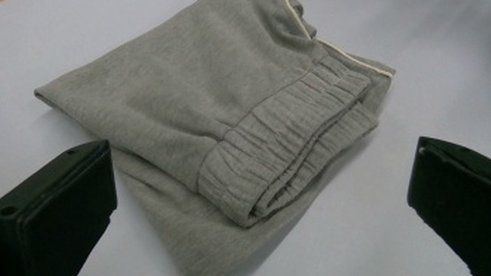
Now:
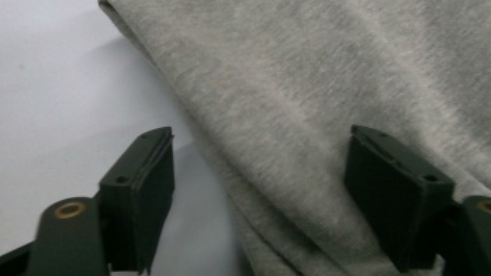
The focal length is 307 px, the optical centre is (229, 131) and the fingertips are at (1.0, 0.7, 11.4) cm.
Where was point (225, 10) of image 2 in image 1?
[101, 82]
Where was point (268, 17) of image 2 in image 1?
[124, 79]
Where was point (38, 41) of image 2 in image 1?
[5, 122]
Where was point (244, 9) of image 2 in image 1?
[111, 78]
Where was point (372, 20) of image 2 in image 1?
[175, 68]
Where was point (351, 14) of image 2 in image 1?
[162, 68]
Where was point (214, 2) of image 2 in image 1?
[94, 79]
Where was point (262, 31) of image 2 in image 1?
[121, 86]
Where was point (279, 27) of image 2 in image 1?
[129, 82]
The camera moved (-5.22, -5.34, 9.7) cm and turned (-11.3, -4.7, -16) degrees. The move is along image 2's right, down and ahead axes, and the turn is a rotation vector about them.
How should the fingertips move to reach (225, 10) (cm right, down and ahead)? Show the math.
In image 1: (101, 82)
Lens distortion: small
Without the rotation = (101, 82) rotated by (11.3, 4.7, 16) degrees = (150, -12)
Shift in x = 150 - 225 = -75 px
Pixels from centre = 150 - 229 = -79 px
Depth = (focal length * move right - pixels from centre * move ahead) / shift = (307 * (-5.22) - (-79) * 9.7) / (-75) = (-1602.54 - (-766.3)) / (-75) = -836.24 / (-75) = 11.1 cm
Right of the camera = (x - centre x) * depth / focal length = (225 - 229) * 11.1 / 307 = -0.1 cm
Down from the camera = (y - centre y) * depth / focal length = (10 - 131) * 11.1 / 307 = -4.4 cm
Offset = (right, down, depth) - fingertips = (-0.1, -4.4, 11.1) - (1.0, 0.7, 11.4) = (-1.1, -5.1, -0.3) cm
Between the fingers? no
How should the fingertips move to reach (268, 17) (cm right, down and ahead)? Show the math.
In image 1: (124, 79)
Lens distortion: small
Without the rotation = (124, 79) rotated by (11.3, 4.7, 16) degrees = (173, -9)
Shift in x = 173 - 268 = -95 px
Pixels from centre = 173 - 229 = -56 px
Depth = (focal length * move right - pixels from centre * move ahead) / shift = (307 * (-5.22) - (-56) * 9.7) / (-95) = (-1602.54 - (-543.2)) / (-95) = -1059.34 / (-95) = 11.2 cm
Right of the camera = (x - centre x) * depth / focal length = (268 - 229) * 11.2 / 307 = 1.4 cm
Down from the camera = (y - centre y) * depth / focal length = (17 - 131) * 11.2 / 307 = -4.2 cm
Offset = (right, down, depth) - fingertips = (1.4, -4.2, 11.2) - (1.0, 0.7, 11.4) = (0.4, -4.9, -0.2) cm
Between the fingers? no
